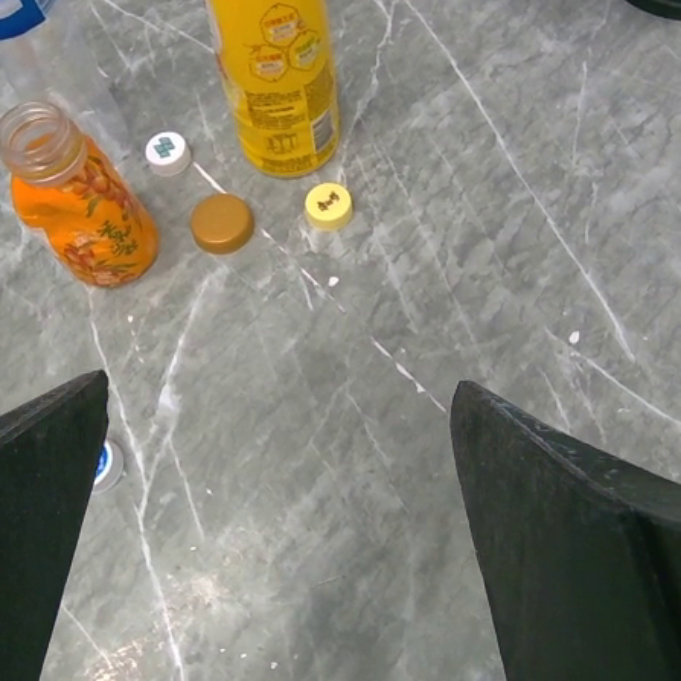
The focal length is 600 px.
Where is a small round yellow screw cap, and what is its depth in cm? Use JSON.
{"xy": [326, 201], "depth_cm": 37.9}
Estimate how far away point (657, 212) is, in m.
0.363
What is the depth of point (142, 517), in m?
0.320
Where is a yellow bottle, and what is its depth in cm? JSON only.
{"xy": [265, 2], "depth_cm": 28.7}
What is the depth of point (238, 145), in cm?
42.1
